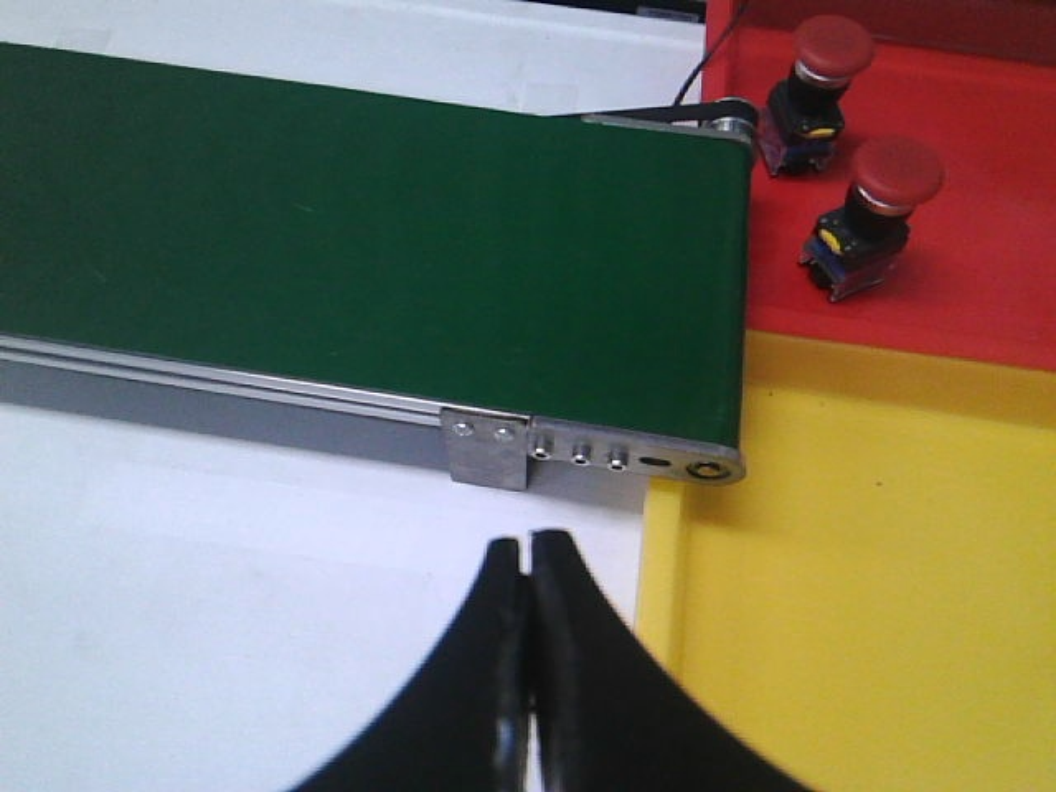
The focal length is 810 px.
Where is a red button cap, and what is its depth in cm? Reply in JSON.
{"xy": [834, 45], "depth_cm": 38.7}
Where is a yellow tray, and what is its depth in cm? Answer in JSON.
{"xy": [852, 603], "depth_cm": 33.6}
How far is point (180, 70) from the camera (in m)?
0.377
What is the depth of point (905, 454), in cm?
36.8
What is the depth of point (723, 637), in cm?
33.0
